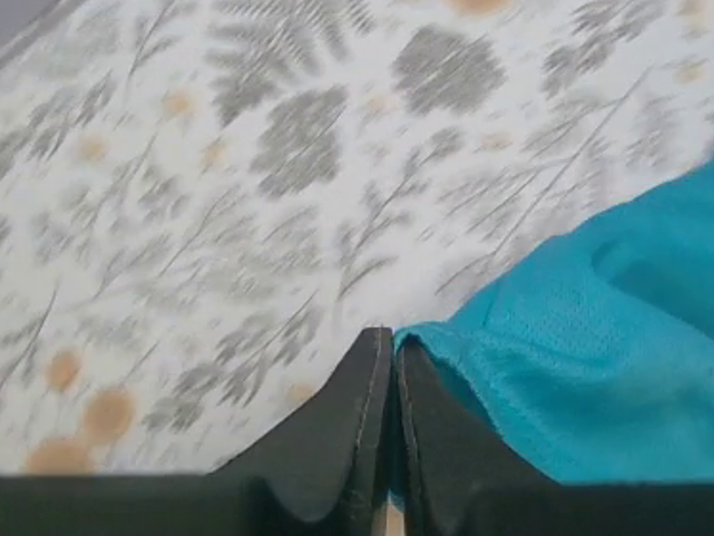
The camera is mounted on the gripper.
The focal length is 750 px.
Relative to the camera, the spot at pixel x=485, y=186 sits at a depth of 39 centimetres.
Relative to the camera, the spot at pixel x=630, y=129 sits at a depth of 39 centimetres.
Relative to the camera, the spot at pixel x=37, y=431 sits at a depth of 41 centimetres.
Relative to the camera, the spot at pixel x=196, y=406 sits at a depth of 39 centimetres.
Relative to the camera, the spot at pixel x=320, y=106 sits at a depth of 43 centimetres.
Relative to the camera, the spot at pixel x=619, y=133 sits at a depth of 39 centimetres.
